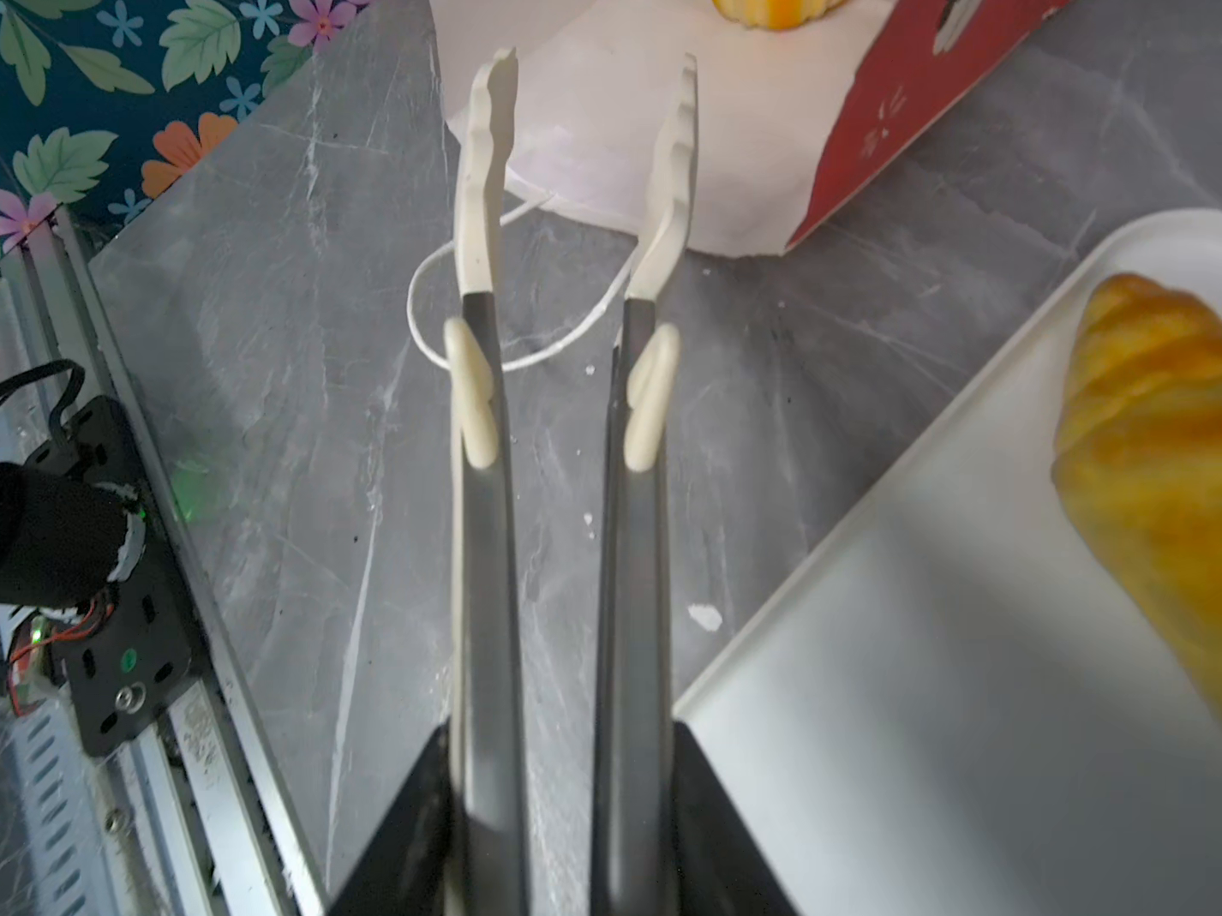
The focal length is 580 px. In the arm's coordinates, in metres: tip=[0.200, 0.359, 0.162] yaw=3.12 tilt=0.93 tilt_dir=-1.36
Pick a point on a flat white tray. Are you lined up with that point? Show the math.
Flat white tray: pixel (945, 638)
Where the gripper would land, going straight down: (552, 752)
Gap right in the picture ≈ 0.099 m
Gap up in the picture ≈ 0.026 m
Picture right, in the arm's axes = (cos(yaw), sin(yaw)) = (cos(3.12), sin(3.12)) = (-1.000, 0.022)
Picture up, in the arm's axes = (-sin(yaw), cos(yaw)) = (-0.022, -1.000)
Move = gap right * picture right + gap up * picture up = 0.099 * (-1.000, 0.022) + 0.026 * (-0.022, -1.000) = (-0.100, -0.024) m
New position = tip + move = (0.200, 0.359) + (-0.100, -0.024) = (0.100, 0.335) m
Length of the move = sqrt((-0.100)^2 + (-0.024)^2) = 0.103 m
Lined up (within 0.02 m)? 0.103 >= 0.02, so no
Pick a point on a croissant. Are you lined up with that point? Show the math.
Croissant: pixel (1211, 477)
Where the gripper would land, going straight down: (552, 752)
Gap right in the picture ≈ 0.164 m
Gap up in the picture ≈ 0.060 m
Picture right, in the arm's axes = (cos(yaw), sin(yaw)) = (cos(3.12), sin(3.12)) = (-1.000, 0.022)
Picture up, in the arm's axes = (-sin(yaw), cos(yaw)) = (-0.022, -1.000)
Move = gap right * picture right + gap up * picture up = 0.164 * (-1.000, 0.022) + 0.060 * (-0.022, -1.000) = (-0.165, -0.056) m
New position = tip + move = (0.200, 0.359) + (-0.165, -0.056) = (0.035, 0.303) m
Length of the move = sqrt((-0.165)^2 + (-0.056)^2) = 0.174 m
Lined up (within 0.02 m)? 0.174 >= 0.02, so no
